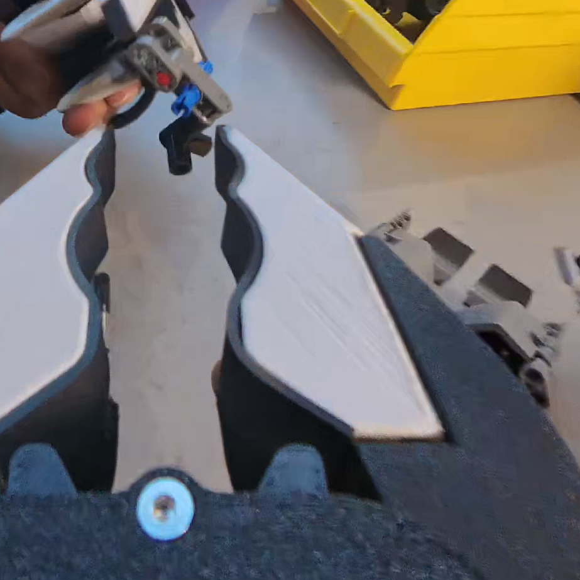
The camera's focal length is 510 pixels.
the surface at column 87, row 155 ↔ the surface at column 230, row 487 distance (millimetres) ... 138
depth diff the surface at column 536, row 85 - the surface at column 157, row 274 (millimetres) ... 170
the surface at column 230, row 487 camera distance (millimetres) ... 200
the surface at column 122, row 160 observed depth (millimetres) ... 270
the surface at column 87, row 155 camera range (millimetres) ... 105
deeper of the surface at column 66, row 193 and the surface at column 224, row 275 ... surface at column 224, row 275
